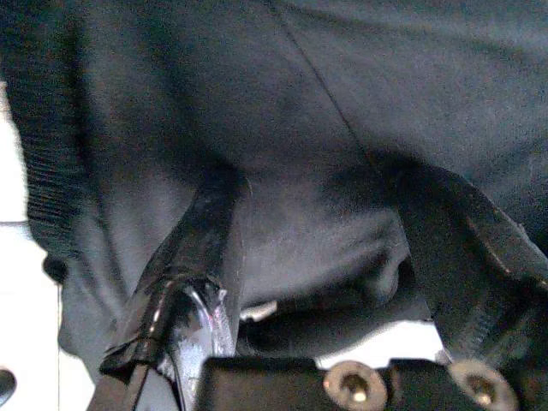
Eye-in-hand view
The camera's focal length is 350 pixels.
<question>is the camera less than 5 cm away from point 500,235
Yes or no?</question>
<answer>No</answer>
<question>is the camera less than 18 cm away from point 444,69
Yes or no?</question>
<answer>Yes</answer>
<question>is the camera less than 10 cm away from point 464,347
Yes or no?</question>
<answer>Yes</answer>
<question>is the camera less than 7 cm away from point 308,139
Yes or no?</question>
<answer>No</answer>
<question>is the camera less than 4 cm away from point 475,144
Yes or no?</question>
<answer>No</answer>
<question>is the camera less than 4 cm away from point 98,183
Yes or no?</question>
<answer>No</answer>
